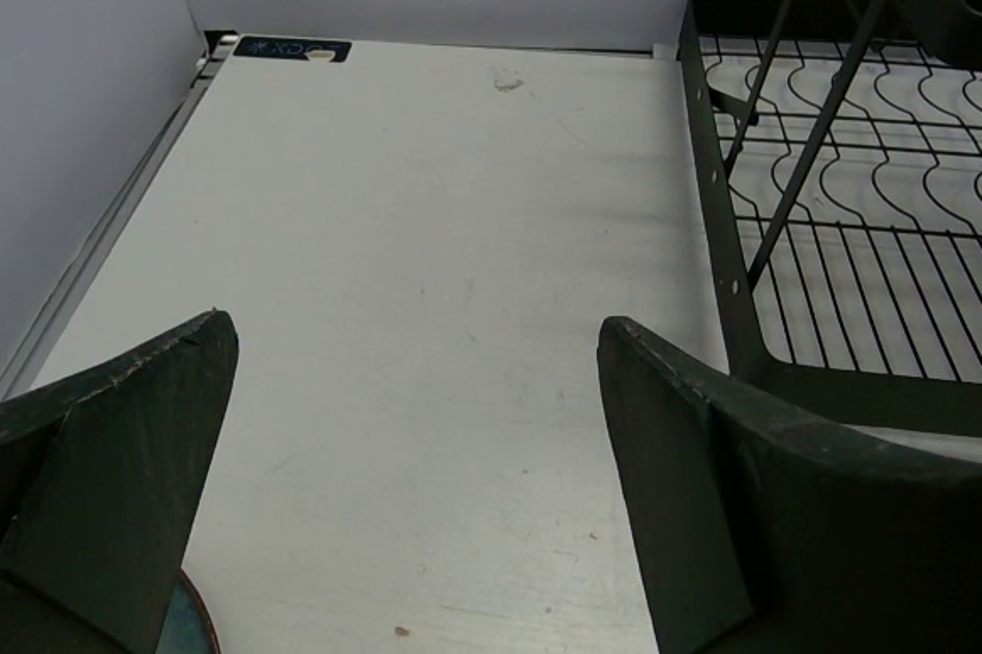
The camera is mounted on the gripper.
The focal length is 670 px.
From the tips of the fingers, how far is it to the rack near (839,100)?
Around 24.5 cm
